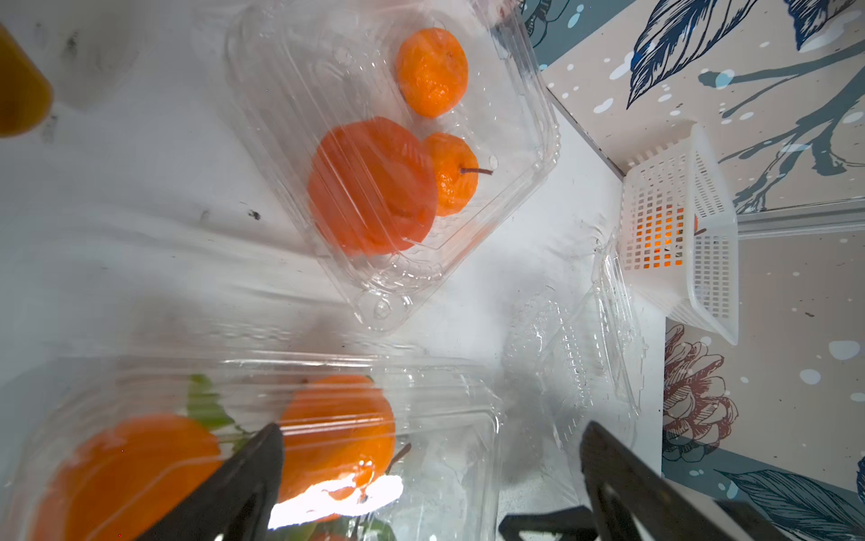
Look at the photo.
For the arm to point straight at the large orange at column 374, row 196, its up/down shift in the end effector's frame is 4.6 centimeters up.
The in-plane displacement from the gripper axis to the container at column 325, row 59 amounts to 7.3 centimeters left and 11.2 centimeters up.
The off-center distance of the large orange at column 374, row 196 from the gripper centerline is 3.0 centimeters left.
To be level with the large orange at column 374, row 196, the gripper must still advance 9.4 centimeters.
